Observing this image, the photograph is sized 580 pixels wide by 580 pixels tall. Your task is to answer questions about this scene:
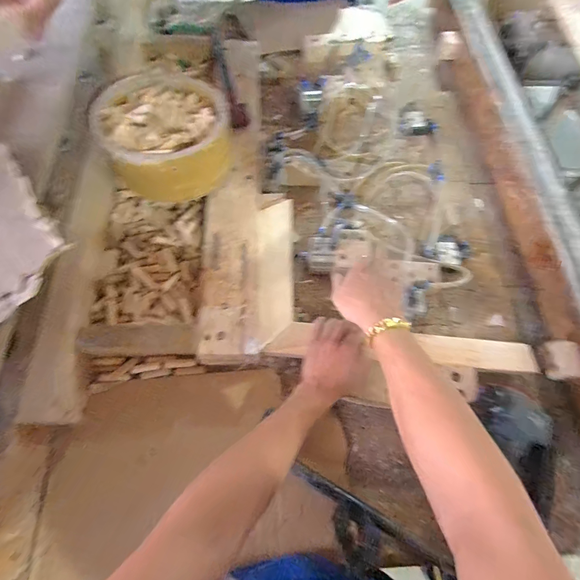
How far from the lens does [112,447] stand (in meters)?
0.51

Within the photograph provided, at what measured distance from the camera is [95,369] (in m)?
0.52

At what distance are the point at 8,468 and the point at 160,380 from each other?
0.694 ft

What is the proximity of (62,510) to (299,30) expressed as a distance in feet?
4.29

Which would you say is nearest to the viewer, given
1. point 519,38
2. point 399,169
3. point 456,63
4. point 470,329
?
point 470,329

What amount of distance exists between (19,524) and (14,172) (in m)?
0.47

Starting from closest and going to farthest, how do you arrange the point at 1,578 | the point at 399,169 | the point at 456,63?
1. the point at 1,578
2. the point at 399,169
3. the point at 456,63

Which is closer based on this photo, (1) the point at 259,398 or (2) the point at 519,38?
(1) the point at 259,398

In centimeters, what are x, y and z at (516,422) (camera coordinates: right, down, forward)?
(32.5, 19.0, 47.2)

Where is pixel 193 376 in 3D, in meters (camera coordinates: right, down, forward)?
(-0.165, 0.147, 0.561)

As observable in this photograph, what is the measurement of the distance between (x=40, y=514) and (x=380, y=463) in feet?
1.63

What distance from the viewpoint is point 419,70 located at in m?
0.89

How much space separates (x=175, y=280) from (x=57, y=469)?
32.8cm

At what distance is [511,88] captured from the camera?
731 mm

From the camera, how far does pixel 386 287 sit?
444 millimetres

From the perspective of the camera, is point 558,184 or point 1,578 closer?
point 1,578

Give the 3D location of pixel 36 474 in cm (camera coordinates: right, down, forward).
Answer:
(-35.4, 25.8, 45.9)

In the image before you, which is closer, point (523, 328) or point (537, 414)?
point (537, 414)

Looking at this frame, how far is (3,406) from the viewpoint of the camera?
430 millimetres

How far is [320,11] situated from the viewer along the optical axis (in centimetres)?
108.2

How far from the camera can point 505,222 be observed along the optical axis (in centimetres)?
71.2

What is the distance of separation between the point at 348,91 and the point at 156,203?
508 mm

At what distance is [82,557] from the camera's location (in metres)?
0.45
